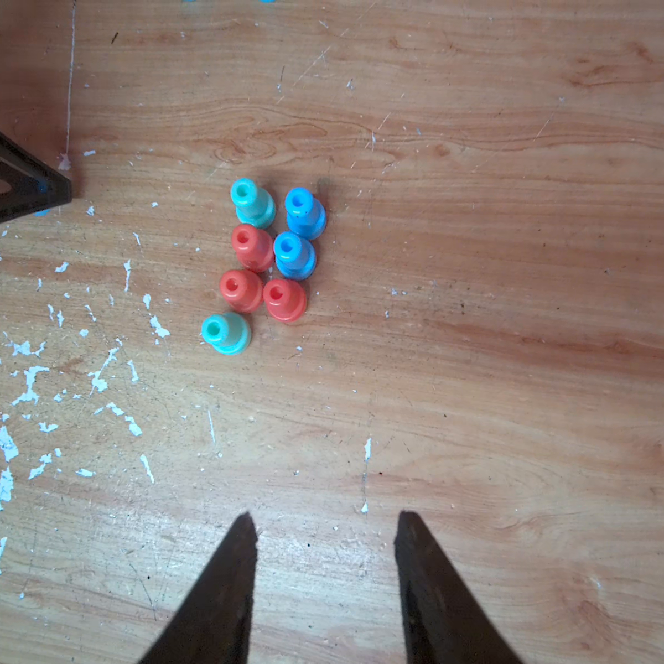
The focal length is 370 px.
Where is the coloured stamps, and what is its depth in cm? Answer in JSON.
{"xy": [263, 261], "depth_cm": 24.2}
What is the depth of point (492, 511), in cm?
22.6
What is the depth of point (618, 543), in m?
0.217
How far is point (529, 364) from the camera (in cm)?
23.2
